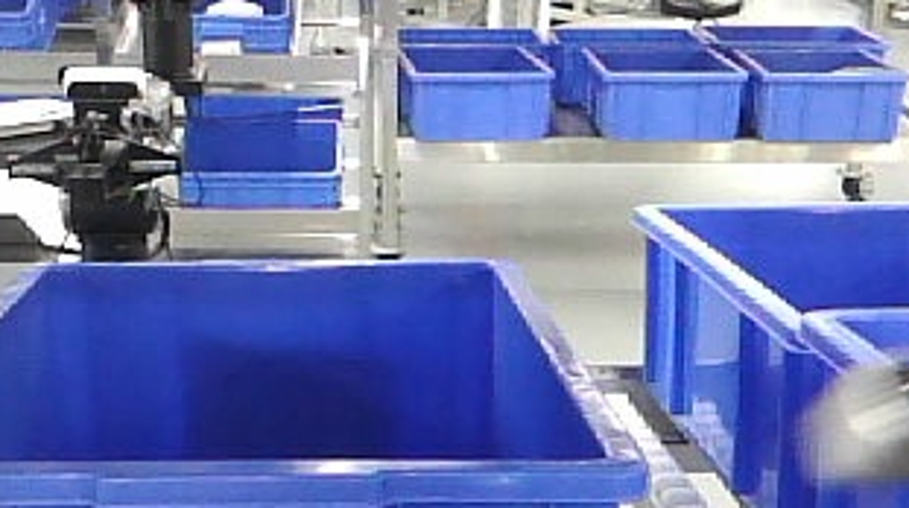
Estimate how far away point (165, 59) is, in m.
2.023
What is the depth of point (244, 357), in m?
1.063
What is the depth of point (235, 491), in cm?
60.3
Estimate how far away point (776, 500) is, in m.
0.940
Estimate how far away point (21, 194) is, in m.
1.807
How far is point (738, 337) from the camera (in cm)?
99.7
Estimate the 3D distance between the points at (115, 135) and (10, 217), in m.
0.517
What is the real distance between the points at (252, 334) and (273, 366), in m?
0.028
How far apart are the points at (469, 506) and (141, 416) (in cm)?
50.3
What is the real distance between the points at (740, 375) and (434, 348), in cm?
22.2
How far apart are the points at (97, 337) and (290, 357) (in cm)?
14.1
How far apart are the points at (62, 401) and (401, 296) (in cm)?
25.9
